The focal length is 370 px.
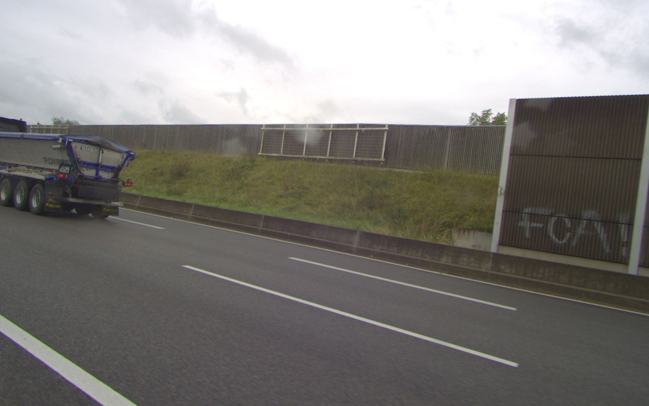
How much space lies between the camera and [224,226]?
731 inches

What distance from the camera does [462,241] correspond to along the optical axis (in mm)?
15870

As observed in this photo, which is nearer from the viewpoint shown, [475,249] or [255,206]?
[475,249]

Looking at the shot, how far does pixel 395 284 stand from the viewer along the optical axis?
8.86m

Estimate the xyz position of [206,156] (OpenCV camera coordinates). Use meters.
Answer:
(-9.86, -3.75, 30.82)

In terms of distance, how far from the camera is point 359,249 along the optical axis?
580 inches

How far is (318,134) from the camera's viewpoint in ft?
87.5

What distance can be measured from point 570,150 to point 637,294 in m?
4.77

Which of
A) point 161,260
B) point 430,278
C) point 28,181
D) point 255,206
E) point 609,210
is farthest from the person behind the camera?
point 255,206

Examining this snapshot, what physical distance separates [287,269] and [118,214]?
26.9 feet

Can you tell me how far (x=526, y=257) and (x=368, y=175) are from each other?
34.5 feet

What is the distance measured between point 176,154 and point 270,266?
2703 centimetres

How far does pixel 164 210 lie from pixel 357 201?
435 inches

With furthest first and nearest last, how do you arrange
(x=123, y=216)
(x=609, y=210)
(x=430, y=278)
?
(x=123, y=216)
(x=609, y=210)
(x=430, y=278)

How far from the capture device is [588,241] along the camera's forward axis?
12.2 metres

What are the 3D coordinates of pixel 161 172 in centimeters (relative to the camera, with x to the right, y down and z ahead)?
(-1277, -228, 2899)

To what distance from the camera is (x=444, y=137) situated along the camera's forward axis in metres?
22.2

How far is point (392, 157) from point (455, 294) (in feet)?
52.4

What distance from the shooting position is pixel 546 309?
8.26 metres

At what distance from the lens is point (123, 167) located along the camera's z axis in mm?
12955

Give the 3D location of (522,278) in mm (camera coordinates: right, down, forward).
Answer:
(6292, 2295, 11757)

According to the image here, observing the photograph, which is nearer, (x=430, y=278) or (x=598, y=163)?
(x=430, y=278)

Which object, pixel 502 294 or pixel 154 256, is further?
pixel 502 294
